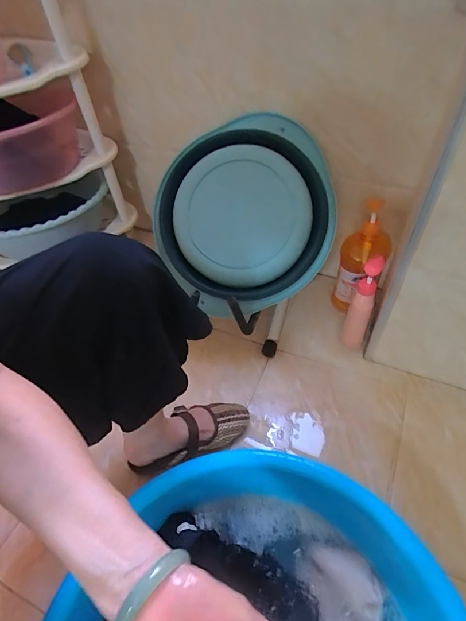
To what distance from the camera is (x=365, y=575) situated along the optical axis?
50.4 cm

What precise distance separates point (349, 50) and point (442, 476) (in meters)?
0.78

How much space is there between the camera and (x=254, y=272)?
719 millimetres

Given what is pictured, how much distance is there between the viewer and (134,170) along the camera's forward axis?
3.237 feet

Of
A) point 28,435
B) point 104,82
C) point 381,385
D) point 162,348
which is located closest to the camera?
point 28,435

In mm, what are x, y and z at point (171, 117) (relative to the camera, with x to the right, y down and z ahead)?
(-145, -458, 851)

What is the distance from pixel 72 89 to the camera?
75.9cm

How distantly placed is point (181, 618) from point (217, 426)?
0.43 m

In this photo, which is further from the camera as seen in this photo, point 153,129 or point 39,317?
point 153,129

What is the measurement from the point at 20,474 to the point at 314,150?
71.0 centimetres

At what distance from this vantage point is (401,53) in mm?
575

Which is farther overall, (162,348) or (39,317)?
(162,348)

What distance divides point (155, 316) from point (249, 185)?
0.43m

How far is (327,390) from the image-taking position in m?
0.77

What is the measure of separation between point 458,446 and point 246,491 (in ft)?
1.32

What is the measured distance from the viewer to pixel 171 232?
2.435 feet

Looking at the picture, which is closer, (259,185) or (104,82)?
(259,185)

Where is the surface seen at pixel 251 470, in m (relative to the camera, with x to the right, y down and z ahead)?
(0.028, 0.241, 0.541)

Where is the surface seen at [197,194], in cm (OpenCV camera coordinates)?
(-7.3, -23.6, 73.3)

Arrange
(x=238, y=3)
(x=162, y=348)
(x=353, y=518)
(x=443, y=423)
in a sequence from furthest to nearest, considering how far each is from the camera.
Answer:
(x=443, y=423) > (x=238, y=3) > (x=353, y=518) > (x=162, y=348)

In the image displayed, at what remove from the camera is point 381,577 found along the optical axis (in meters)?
0.50

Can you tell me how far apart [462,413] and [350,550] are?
355 millimetres

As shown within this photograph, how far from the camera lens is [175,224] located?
732mm
